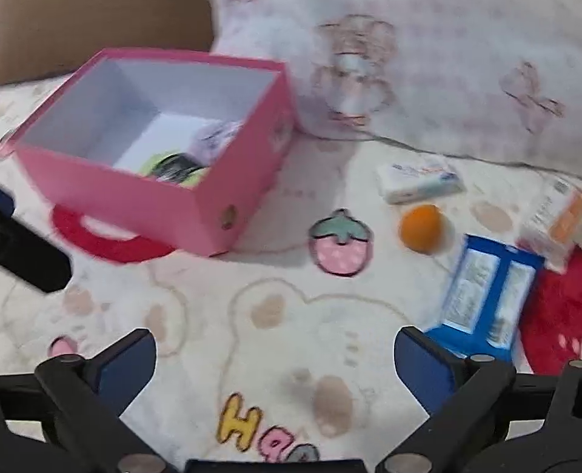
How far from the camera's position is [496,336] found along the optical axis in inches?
13.39

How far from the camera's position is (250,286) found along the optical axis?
42.5 centimetres

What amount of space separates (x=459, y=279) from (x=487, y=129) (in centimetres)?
19.1

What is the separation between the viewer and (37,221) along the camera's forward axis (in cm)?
51.1

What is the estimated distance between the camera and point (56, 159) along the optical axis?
1.400 feet

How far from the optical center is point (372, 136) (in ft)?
1.73

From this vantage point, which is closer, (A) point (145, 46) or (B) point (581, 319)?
(B) point (581, 319)

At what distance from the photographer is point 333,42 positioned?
1.601 feet

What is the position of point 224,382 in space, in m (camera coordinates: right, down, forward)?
(-0.055, 0.123, 0.362)

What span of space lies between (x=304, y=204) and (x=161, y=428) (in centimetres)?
27.1

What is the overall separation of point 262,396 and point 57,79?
72.3cm

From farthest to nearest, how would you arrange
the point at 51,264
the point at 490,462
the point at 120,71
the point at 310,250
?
the point at 120,71, the point at 310,250, the point at 51,264, the point at 490,462

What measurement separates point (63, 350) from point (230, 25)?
445mm

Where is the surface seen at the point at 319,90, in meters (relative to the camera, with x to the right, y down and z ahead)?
(0.035, -0.174, 0.518)

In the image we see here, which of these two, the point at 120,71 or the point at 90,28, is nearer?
the point at 120,71

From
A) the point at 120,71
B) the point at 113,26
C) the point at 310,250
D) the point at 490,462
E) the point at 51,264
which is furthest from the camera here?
the point at 113,26

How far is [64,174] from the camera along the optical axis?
0.45 metres

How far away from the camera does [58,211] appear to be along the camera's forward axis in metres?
0.52

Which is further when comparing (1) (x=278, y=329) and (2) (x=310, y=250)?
(2) (x=310, y=250)

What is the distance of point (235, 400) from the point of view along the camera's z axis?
35.0cm

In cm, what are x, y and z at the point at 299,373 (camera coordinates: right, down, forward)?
(0.7, 11.3, 36.2)

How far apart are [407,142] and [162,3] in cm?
42.7

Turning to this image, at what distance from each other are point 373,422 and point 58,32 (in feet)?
2.60
